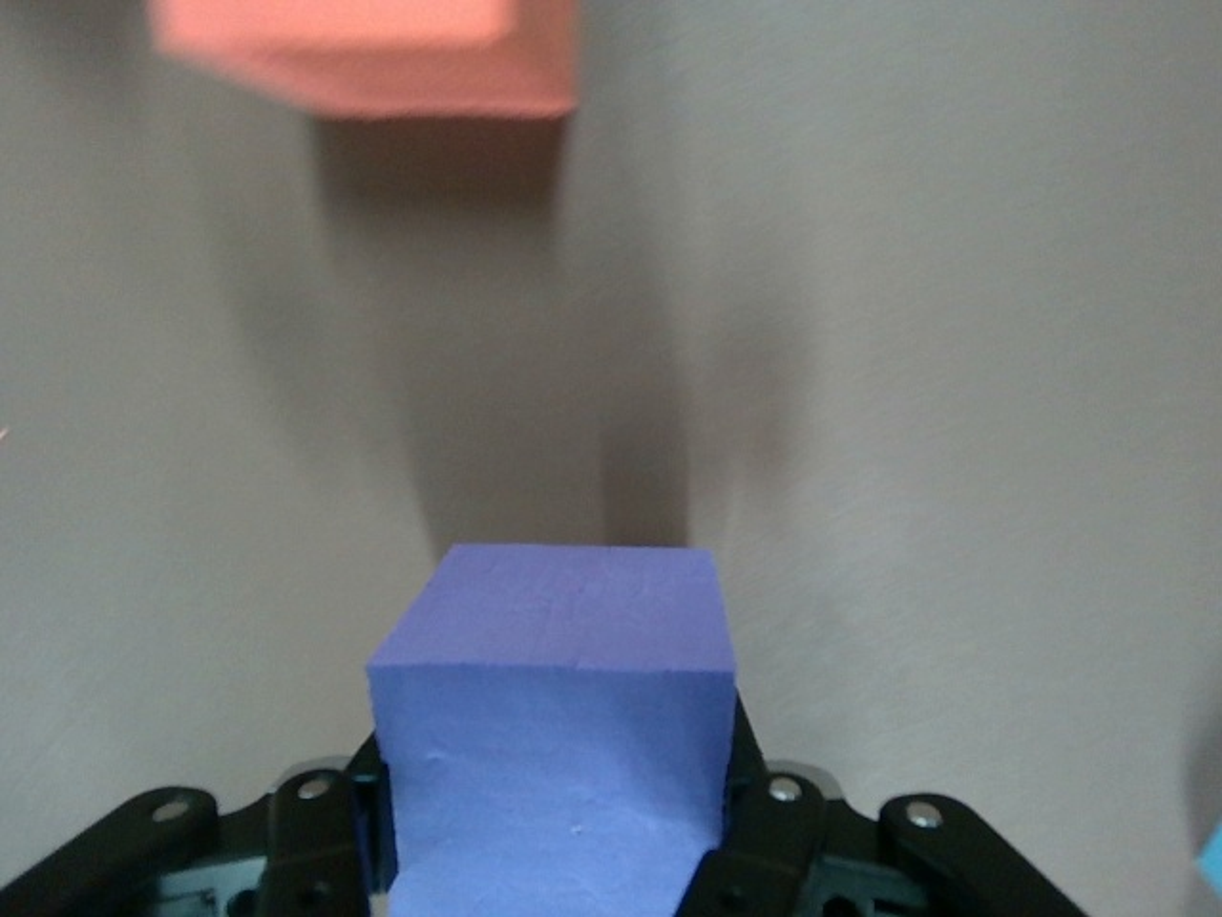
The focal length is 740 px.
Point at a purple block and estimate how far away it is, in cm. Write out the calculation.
Position in the image: (554, 682)
Edge pixels: (377, 730), (730, 730)
Size in pixels = 730 - 377 = 353 px
Actual size ~ 5.7 cm
Depth = focal length * actual size / size in pixels = 740 * 5.7 / 353 = 11.9 cm
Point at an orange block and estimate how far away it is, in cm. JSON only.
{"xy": [340, 58], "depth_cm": 12.6}
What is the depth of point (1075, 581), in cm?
18.6
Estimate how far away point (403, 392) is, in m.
0.20
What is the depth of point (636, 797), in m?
0.12
